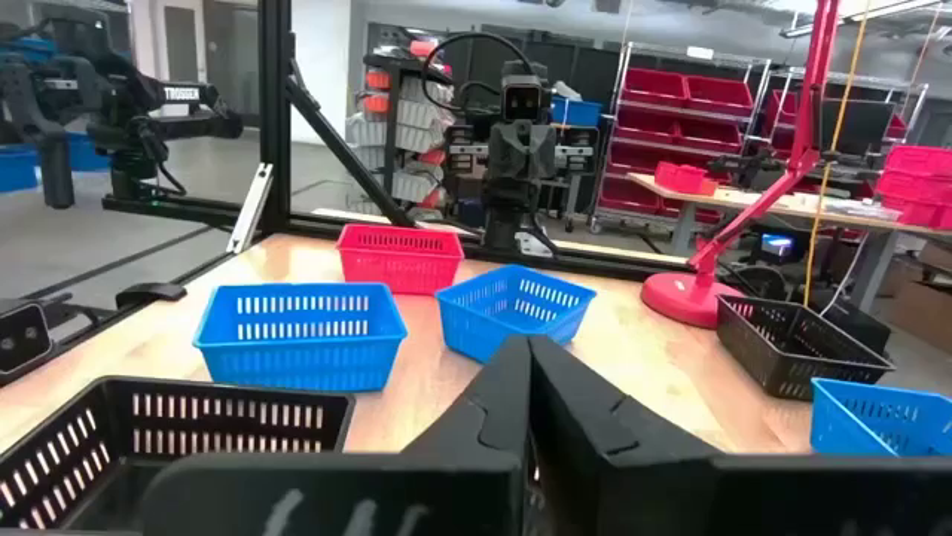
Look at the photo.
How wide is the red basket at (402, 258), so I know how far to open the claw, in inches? 5.3
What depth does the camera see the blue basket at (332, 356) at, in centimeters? 36.3
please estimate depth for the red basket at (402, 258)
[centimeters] 56.6
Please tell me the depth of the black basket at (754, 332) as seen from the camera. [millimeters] 488
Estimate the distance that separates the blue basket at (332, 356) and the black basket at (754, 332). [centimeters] 41.0
